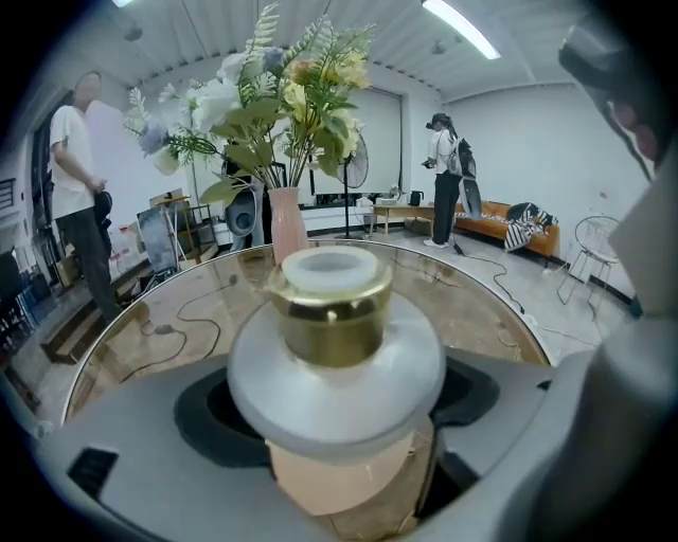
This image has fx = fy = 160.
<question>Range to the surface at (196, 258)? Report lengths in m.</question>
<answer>Roughly 1.26m from the viewpoint.</answer>
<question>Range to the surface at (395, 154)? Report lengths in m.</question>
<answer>Roughly 2.48m from the viewpoint.</answer>
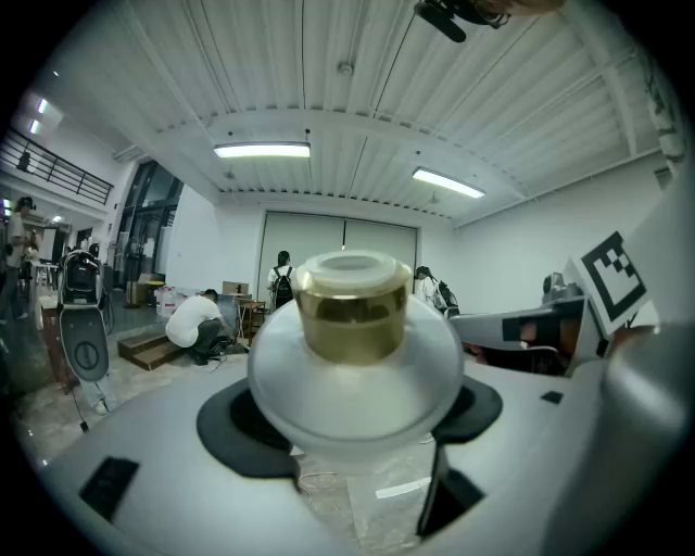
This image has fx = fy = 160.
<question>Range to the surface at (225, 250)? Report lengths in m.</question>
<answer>Roughly 2.75m from the viewpoint.</answer>
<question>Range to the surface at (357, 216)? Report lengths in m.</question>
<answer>Roughly 3.30m from the viewpoint.</answer>
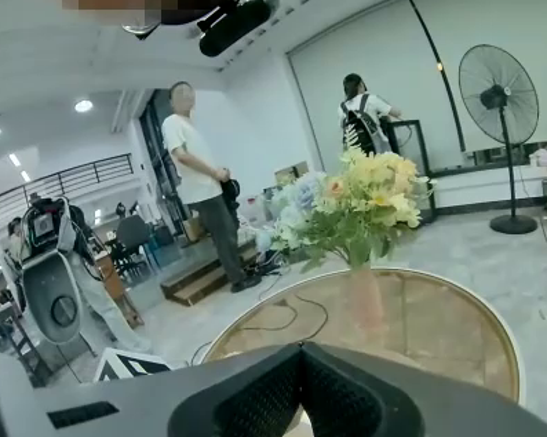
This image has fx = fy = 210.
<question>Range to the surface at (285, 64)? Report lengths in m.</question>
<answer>Roughly 2.51m from the viewpoint.</answer>
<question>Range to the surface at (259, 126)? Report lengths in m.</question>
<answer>Roughly 2.95m from the viewpoint.</answer>
